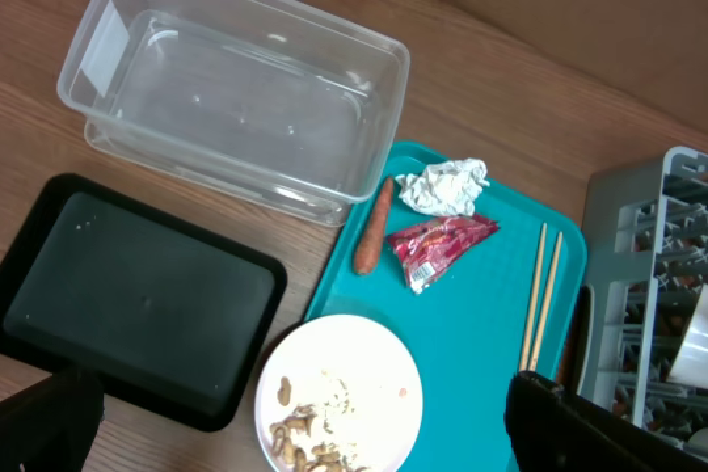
How much lateral travel brings the tool tip in line with the white plate at (344,346), in centimetres? Format: JSON Use signs: + is right.
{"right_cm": 4.3}
If the end effector travels 20 centimetres straight along where it's pointed, does it stop short of the white plate at (344,346)? Format: JSON
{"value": true}
